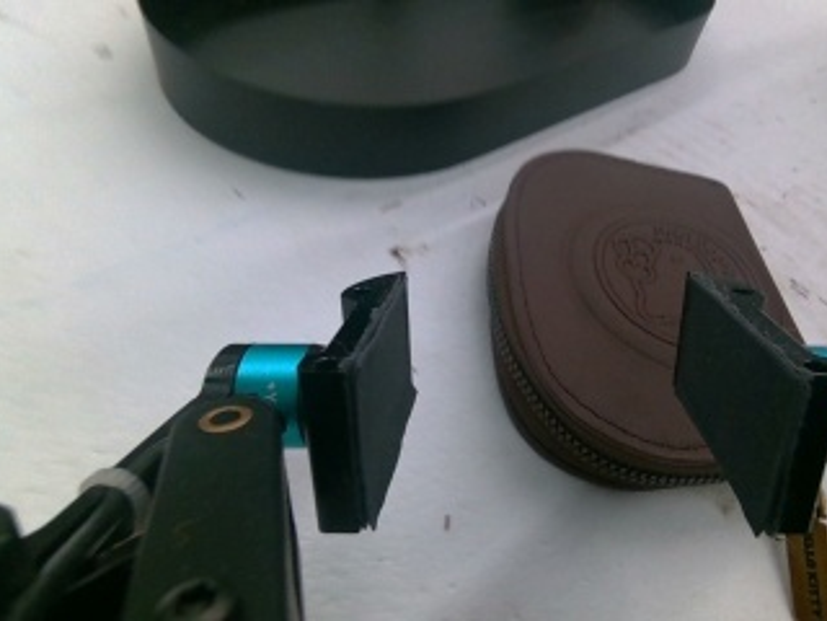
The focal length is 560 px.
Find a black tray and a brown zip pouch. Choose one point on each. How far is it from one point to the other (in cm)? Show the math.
Black tray: at (337, 86), depth ≈ 23.4 cm
Brown zip pouch: at (611, 226), depth ≈ 16.6 cm
Offset across the image ≈ 12.2 cm
Depth offset = 23.4 − 16.6 = 6.8 cm
Straight-line distance = √(offset across the image² + depth offset²) = √(12.2² + 6.8²) = 14.0 cm
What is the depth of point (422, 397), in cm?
15.1
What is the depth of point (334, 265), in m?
0.17
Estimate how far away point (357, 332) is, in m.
0.08
